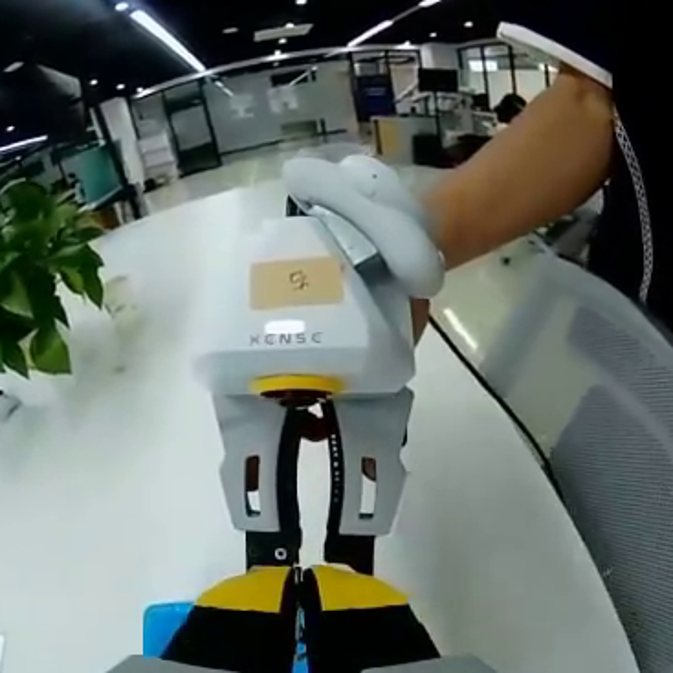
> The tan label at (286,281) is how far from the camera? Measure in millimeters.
102 mm
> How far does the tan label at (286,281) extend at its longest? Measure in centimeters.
2.5 cm
